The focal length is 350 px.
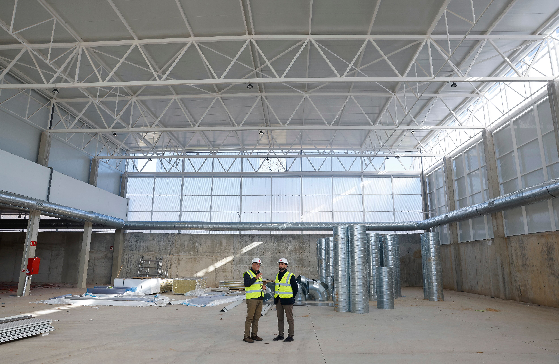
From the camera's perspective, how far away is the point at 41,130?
71.4 feet

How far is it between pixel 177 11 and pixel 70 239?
22695mm

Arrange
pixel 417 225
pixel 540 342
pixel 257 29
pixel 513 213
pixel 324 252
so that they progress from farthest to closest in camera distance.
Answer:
pixel 417 225 > pixel 324 252 > pixel 513 213 > pixel 257 29 > pixel 540 342

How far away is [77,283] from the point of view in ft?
85.8

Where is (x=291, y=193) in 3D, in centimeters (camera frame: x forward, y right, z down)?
(3009, 103, 100)

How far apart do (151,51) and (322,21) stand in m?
8.00

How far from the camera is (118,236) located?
28531 mm

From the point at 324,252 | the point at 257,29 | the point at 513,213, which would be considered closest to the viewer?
the point at 257,29

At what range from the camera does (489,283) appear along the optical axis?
66.7ft

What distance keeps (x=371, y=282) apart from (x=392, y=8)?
12724 mm

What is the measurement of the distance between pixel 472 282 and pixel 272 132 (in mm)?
16886

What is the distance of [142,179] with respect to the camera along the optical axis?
102ft

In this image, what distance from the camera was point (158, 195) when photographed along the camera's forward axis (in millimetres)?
30609

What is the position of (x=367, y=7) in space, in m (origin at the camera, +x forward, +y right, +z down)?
(13.47, 3.38, -6.68)

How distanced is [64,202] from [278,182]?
15.8m

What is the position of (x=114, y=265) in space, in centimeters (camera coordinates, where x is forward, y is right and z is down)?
(2830, -1323, 673)

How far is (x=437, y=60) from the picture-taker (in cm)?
1739

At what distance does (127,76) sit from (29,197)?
806 cm

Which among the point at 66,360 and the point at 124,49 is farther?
the point at 124,49

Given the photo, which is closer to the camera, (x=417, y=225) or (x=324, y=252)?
(x=324, y=252)

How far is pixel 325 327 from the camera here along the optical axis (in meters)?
11.0

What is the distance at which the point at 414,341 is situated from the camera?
353 inches

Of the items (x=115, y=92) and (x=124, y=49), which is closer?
(x=124, y=49)
